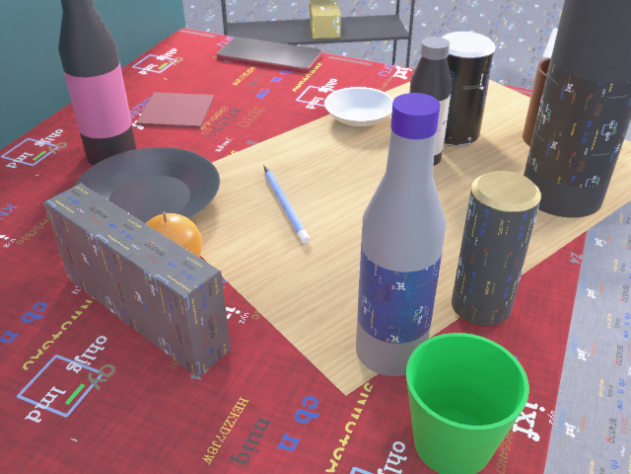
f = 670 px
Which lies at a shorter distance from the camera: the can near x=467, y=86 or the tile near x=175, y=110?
The can.
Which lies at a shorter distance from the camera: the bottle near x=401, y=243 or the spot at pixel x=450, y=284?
The bottle near x=401, y=243.
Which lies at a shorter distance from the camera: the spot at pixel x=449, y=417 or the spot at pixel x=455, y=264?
The spot at pixel x=449, y=417.
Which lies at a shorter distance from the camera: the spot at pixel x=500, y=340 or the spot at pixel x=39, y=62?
The spot at pixel x=500, y=340.
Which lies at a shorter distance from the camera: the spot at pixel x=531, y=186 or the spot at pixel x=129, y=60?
The spot at pixel x=531, y=186.
